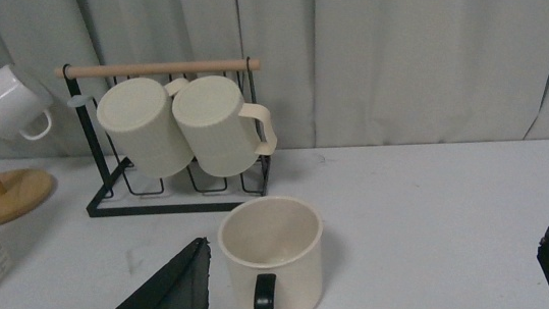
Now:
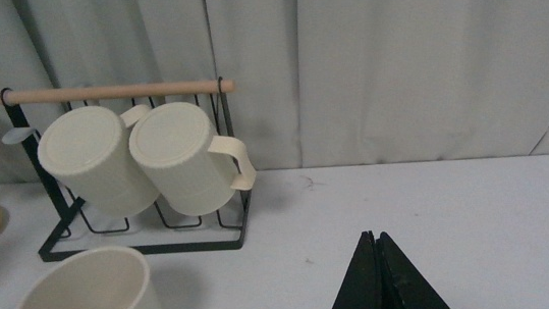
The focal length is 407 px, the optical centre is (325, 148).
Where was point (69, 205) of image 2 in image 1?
[111, 171]
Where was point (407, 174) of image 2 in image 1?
[411, 155]
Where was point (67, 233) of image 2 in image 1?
[110, 193]
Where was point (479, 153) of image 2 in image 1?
[476, 137]
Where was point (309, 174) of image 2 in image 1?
[321, 153]
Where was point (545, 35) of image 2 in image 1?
[532, 26]
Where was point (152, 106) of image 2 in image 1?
[189, 80]
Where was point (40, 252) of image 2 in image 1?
[87, 209]
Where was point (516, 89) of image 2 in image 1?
[508, 76]
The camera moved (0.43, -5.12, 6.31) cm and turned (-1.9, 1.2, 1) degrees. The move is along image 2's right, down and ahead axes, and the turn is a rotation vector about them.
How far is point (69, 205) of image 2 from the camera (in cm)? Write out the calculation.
Same point in image 1: (111, 171)
Lens distortion: small
With the camera's turn undone = (111, 171) rotated by (1.9, -1.2, -1) degrees = (101, 162)
Disparity in y = 162 - 205 = -43 px
Pixels from centre = 162 - 148 = 14 px
Depth = (focal length * move down - pixels from centre * move ahead) / disparity = (407 * (-5.12) - 14 * 6.31) / (-43) = (-2083.84 - 88.34) / (-43) = -2172.18 / (-43) = 50.5 cm
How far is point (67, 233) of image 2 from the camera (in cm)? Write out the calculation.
Same point in image 1: (110, 193)
Lens distortion: small
With the camera's turn undone = (110, 193) rotated by (1.9, -1.2, -1) degrees = (100, 184)
Disparity in y = 184 - 233 = -49 px
Pixels from centre = 184 - 148 = 36 px
Depth = (focal length * move down - pixels from centre * move ahead) / disparity = (407 * (-5.12) - 36 * 6.31) / (-49) = (-2083.84 - 227.16) / (-49) = -2311 / (-49) = 47.2 cm
